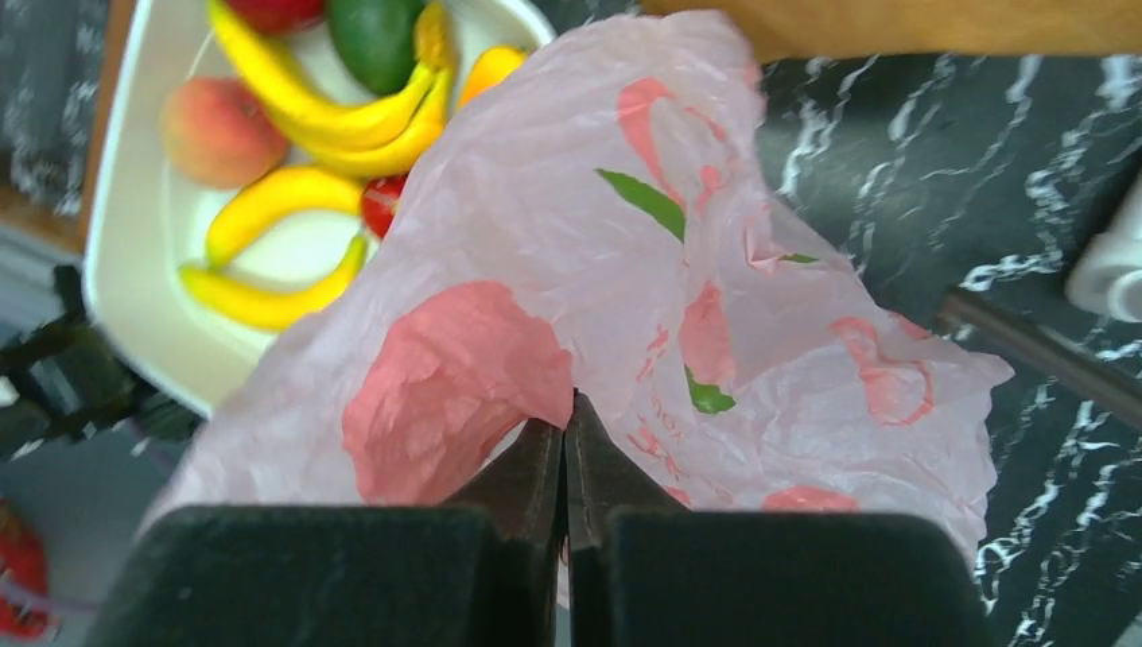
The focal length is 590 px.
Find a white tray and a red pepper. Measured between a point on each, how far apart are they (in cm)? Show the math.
White tray: pixel (187, 349), depth ≈ 47.5 cm
Red pepper: pixel (383, 189), depth ≈ 40.2 cm
Gap across the image ≈ 21.7 cm
Depth gap = 47.5 − 40.2 = 7.3 cm
Straight-line distance = √(gap across the image² + depth gap²) = √(21.7² + 7.3²) = 22.9 cm
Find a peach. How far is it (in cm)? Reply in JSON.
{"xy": [224, 144], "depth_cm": 38.2}
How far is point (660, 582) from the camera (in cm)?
3.1
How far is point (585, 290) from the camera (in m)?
0.14
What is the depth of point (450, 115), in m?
0.40
